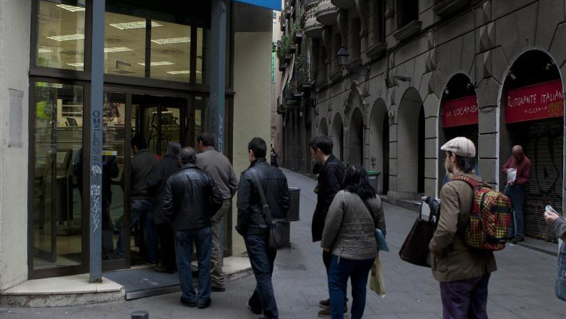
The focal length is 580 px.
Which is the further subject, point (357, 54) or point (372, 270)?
point (357, 54)

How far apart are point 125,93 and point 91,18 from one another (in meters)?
1.05

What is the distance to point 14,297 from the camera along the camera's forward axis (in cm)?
640

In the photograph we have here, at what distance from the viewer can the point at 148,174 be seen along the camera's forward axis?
779 cm

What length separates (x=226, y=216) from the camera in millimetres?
8741

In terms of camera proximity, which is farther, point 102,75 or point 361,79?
point 361,79

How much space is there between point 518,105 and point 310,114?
24.0m

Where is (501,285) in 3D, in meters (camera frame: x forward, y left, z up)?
(7.65, -2.93, -1.68)

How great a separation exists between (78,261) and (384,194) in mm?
14692

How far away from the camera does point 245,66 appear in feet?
29.5

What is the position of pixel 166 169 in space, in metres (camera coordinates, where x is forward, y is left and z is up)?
(7.78, 1.54, -0.13)

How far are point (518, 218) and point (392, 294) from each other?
468cm

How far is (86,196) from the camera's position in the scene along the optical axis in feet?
24.1

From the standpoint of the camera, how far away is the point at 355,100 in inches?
927

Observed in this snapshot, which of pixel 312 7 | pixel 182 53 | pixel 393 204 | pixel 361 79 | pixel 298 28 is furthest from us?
pixel 298 28

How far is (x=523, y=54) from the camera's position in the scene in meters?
10.9

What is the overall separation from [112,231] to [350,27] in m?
18.5

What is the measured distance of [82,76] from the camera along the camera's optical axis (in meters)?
7.28

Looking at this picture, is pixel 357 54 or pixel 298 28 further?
pixel 298 28

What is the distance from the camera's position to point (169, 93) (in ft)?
27.1

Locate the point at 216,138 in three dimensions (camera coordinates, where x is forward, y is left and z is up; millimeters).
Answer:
(7870, 893, 287)

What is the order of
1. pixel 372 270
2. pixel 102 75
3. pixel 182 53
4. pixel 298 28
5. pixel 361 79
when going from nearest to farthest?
pixel 372 270, pixel 102 75, pixel 182 53, pixel 361 79, pixel 298 28

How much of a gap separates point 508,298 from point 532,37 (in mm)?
5599
